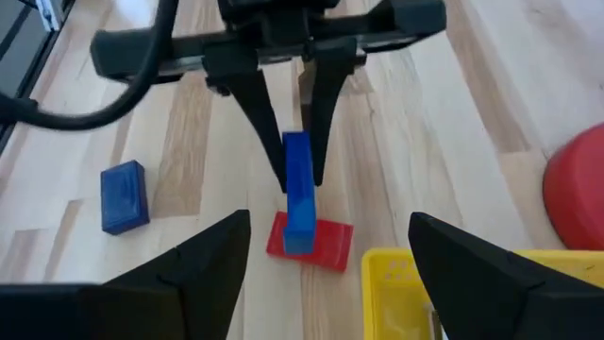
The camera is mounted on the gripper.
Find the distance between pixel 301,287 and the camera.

233 mm.

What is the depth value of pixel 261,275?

240 mm.

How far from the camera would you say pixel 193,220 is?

269 mm.

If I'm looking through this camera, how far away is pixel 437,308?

89 mm.

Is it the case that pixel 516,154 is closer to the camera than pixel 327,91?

No.

